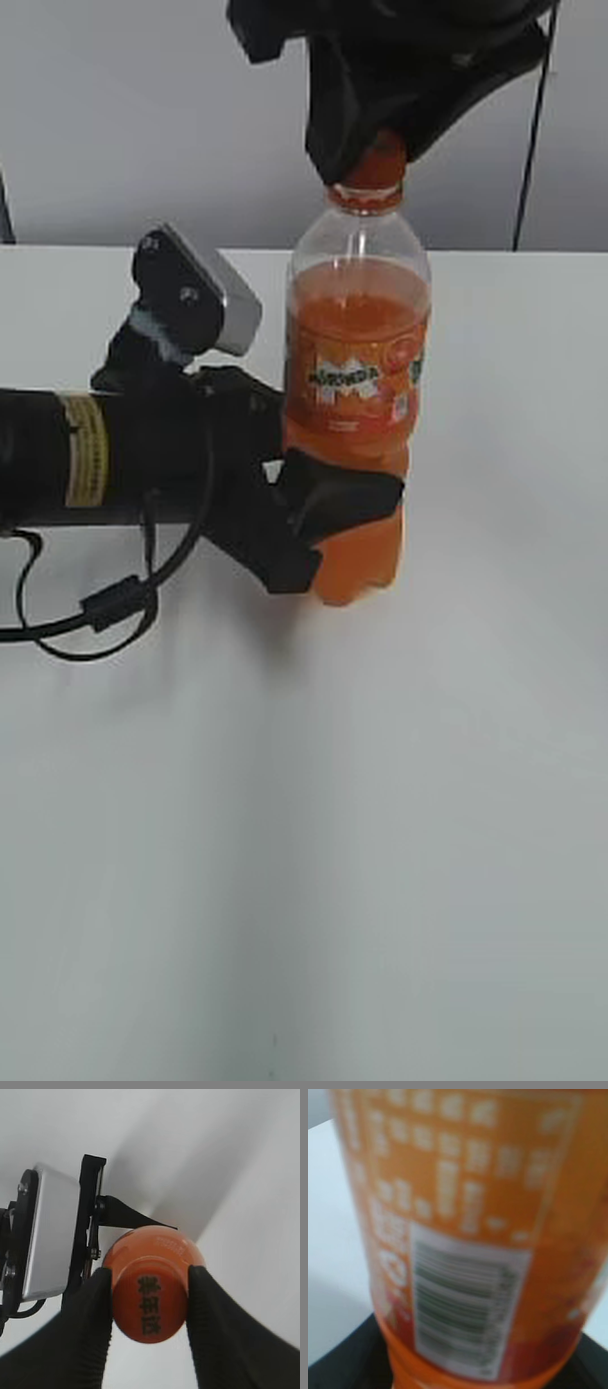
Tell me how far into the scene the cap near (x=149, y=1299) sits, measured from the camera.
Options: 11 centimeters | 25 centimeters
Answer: 11 centimeters
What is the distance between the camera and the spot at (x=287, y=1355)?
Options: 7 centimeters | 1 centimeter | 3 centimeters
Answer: 7 centimeters
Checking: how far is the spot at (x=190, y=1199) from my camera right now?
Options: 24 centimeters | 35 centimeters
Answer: 35 centimeters
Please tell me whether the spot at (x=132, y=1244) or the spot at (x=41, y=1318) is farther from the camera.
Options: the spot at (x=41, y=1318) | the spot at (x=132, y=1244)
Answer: the spot at (x=41, y=1318)
